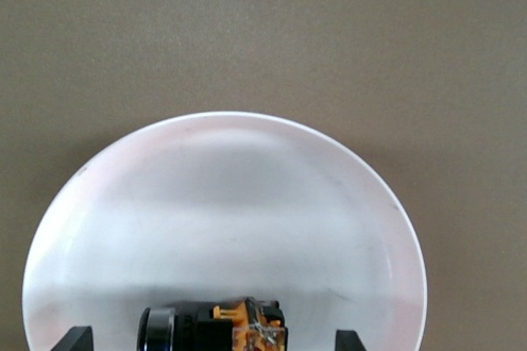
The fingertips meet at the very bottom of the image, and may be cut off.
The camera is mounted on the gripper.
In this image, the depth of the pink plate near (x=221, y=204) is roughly 8 inches.
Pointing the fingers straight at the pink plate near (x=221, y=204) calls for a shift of 0 inches right and 2 inches up.
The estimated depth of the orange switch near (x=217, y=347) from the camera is 7 inches.
